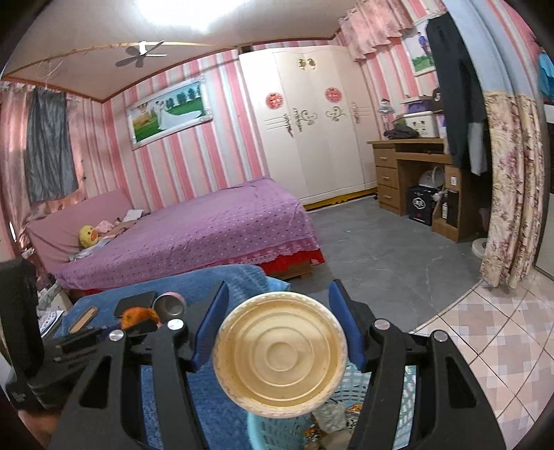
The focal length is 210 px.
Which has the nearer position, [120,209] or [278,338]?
[278,338]

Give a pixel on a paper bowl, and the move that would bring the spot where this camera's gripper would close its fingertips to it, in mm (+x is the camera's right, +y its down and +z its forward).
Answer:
(279, 352), offset (0, 18, -47)

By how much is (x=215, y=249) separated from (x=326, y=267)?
734mm

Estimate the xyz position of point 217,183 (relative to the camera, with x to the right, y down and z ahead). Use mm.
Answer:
(-853, -629, 2936)

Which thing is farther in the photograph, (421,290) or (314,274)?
(314,274)

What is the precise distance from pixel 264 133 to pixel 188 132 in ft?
3.967

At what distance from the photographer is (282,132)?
2.288m

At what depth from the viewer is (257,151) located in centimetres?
289.0

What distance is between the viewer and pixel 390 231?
1.613 metres

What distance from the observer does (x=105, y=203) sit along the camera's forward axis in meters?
2.170

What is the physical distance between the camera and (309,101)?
7.269 ft

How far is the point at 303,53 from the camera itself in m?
2.005

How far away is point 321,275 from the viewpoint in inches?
52.13

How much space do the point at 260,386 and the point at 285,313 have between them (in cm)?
3.7

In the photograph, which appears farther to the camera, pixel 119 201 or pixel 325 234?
pixel 119 201

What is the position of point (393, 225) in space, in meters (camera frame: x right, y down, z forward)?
(1.023, -0.018, 1.697)

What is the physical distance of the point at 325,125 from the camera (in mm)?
2328

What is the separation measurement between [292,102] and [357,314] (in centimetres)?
259.4

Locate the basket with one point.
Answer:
[353, 391]
